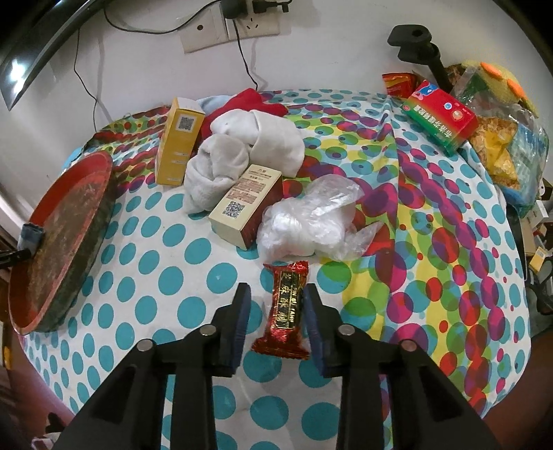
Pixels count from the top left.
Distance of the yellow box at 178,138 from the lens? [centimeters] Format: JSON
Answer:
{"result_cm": 17.4}
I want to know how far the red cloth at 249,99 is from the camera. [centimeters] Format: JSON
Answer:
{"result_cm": 20.4}
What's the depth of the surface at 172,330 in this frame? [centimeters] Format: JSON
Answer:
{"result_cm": 13.4}
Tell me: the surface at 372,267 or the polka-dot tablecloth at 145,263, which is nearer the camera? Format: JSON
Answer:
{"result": "surface at 372,267"}
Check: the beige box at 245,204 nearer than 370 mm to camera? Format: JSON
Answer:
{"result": true}
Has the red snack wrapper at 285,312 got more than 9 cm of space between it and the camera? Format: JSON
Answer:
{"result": true}
